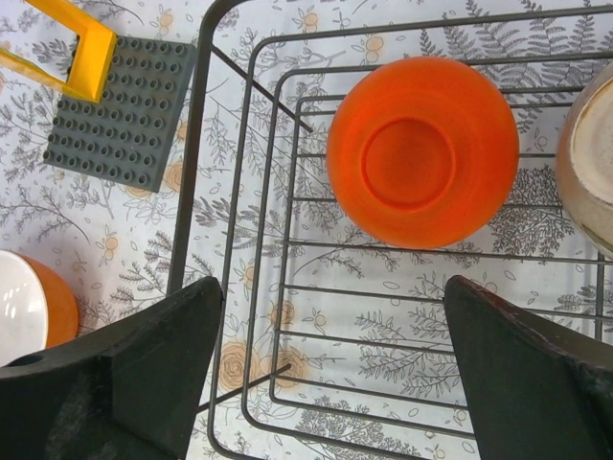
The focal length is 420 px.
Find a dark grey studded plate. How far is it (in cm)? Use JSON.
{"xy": [111, 134], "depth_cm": 35.2}
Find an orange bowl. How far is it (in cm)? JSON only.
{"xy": [421, 136], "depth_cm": 19.8}
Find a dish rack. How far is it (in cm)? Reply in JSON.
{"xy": [286, 139], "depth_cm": 31.8}
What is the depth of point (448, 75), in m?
0.213
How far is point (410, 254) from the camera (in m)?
0.282
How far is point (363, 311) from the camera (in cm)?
28.7
